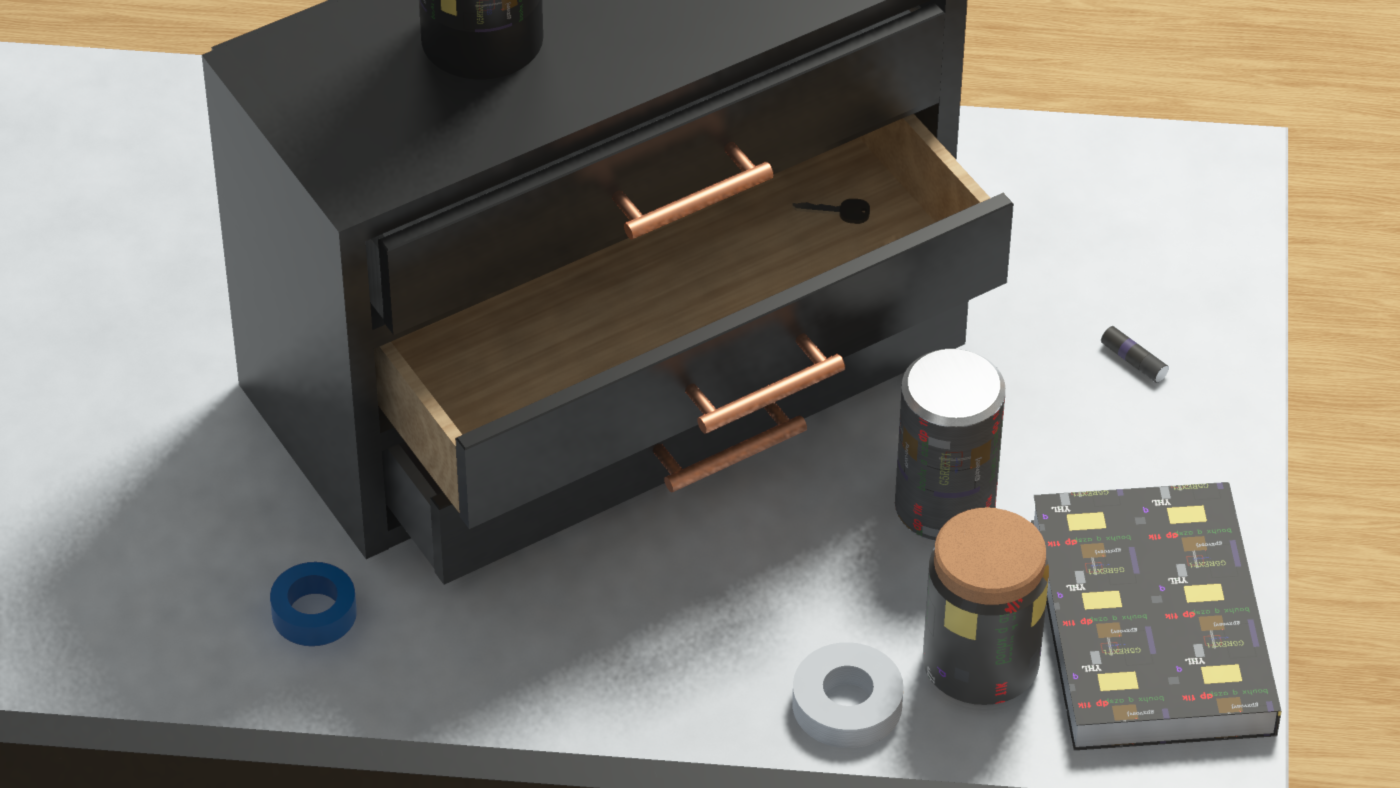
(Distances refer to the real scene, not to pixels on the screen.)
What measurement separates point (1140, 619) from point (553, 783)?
26.71 inches

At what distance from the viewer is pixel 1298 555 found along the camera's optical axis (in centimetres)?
388.3

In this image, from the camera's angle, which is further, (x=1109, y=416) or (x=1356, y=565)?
(x=1356, y=565)

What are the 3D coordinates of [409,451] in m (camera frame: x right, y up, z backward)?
(-0.190, -0.038, -2.810)

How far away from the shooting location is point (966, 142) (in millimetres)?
3032

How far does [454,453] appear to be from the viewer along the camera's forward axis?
2614 mm

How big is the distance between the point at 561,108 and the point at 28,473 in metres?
0.47

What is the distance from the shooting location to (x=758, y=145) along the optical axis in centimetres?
269.2

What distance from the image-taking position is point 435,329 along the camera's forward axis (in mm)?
2752

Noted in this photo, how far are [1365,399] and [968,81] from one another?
553mm

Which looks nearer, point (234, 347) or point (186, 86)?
point (234, 347)

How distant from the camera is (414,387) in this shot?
263.8cm

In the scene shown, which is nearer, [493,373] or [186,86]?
[493,373]

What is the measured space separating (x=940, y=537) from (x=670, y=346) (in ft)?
0.67

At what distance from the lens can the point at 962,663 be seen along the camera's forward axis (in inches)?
104.89

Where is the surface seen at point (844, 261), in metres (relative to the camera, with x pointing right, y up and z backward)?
(0.094, 0.086, -2.794)

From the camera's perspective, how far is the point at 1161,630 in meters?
2.71
